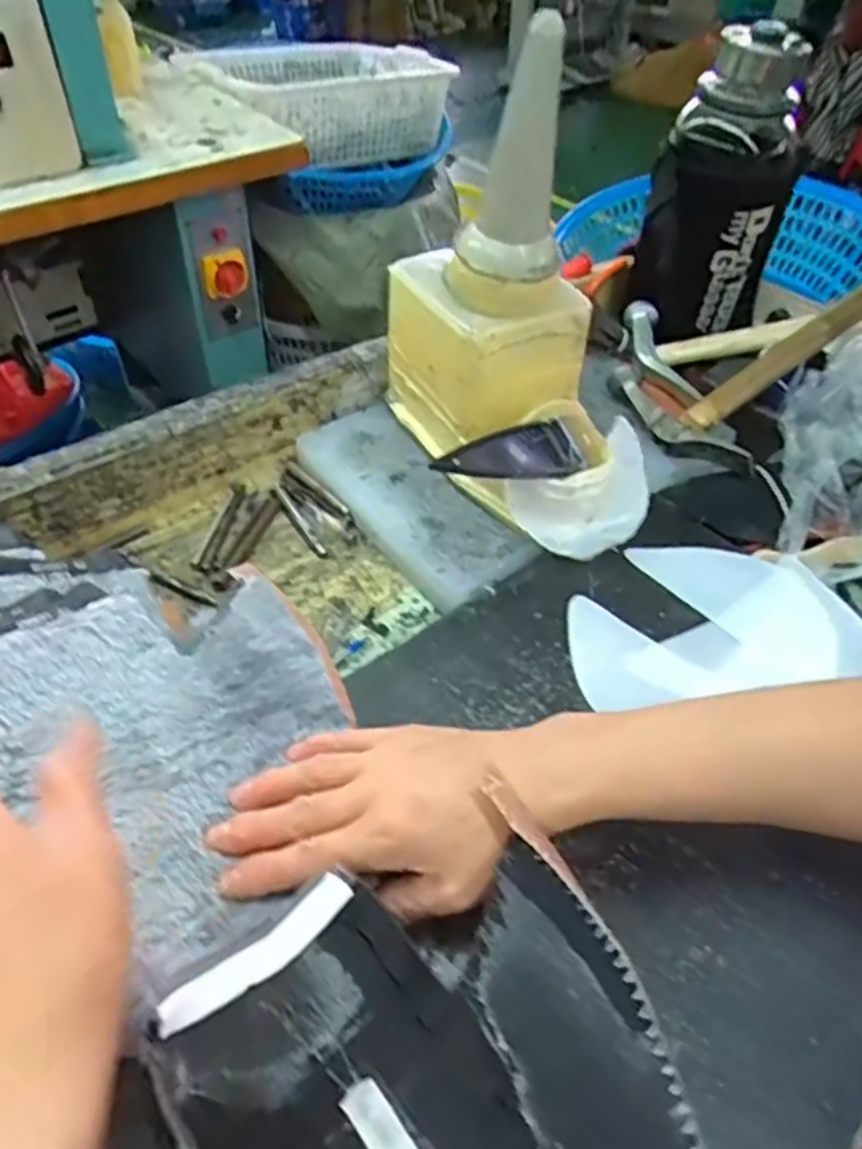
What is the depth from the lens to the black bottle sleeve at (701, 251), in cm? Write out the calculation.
Edges: (710, 144), (663, 343)
Physical span across the view ≈ 17.5 cm
Span in the image = √((710 - 663)² + (343 - 144)²) = 204 px
Focal length ≈ 750 px
Depth = focal length · physical span / span in the image = 750 · 17.5 / 204 = 64.3 cm
